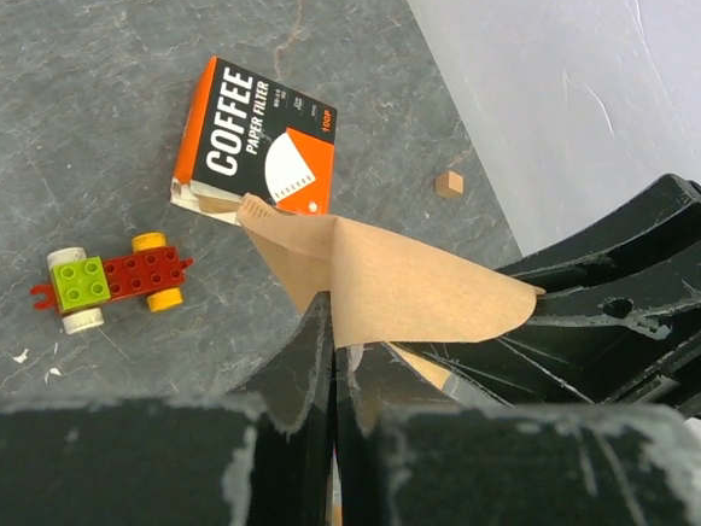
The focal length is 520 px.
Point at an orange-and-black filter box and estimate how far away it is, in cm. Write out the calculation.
Pixel: (257, 142)
Edges: (184, 129), (332, 169)
Size in pixels = √((332 − 184)² + (169 − 129)²) = 153 px
Real size ≈ 14.1 cm
Distance from the camera = focal length × real size / size in pixels = 520 × 14.1 / 153 = 47.9 cm
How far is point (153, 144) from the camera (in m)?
0.474
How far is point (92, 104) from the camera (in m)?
0.452
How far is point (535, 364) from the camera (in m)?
0.199
